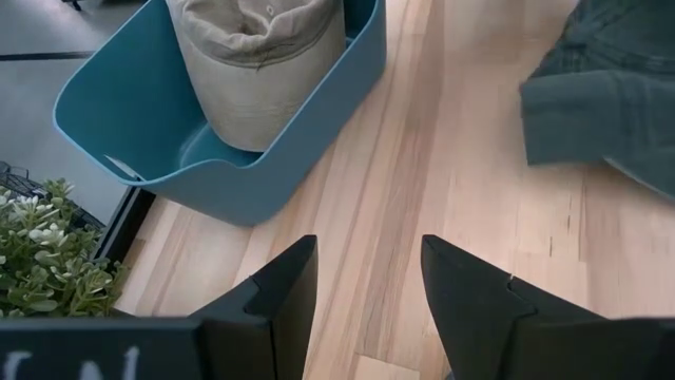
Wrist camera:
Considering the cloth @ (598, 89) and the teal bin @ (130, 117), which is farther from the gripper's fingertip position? teal bin
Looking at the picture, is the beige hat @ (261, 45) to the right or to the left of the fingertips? left
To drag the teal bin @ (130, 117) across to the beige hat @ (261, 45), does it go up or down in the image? up
